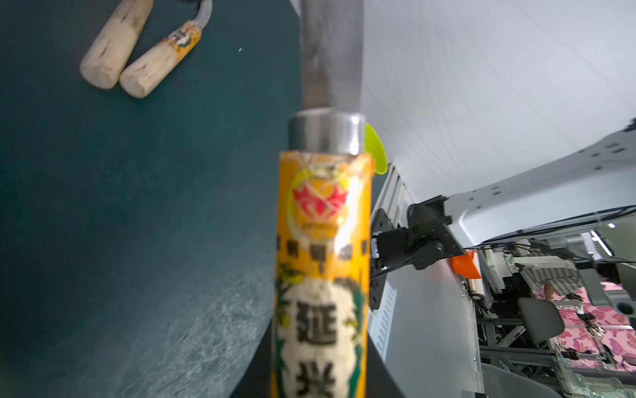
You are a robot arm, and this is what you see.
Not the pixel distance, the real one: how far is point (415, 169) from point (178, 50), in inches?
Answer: 22.9 in
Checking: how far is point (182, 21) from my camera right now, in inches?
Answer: 10.8 in
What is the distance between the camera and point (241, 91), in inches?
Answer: 12.2 in
